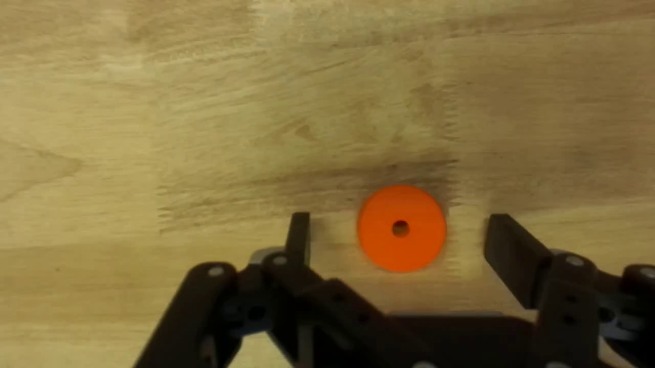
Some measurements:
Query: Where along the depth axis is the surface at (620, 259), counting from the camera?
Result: 165 millimetres.
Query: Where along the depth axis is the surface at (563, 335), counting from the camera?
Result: 78 millimetres.
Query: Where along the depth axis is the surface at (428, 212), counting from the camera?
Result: 158 millimetres.
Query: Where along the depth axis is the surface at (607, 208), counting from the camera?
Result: 163 millimetres.
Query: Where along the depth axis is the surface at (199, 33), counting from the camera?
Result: 165 millimetres.
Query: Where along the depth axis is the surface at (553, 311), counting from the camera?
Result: 88 millimetres.
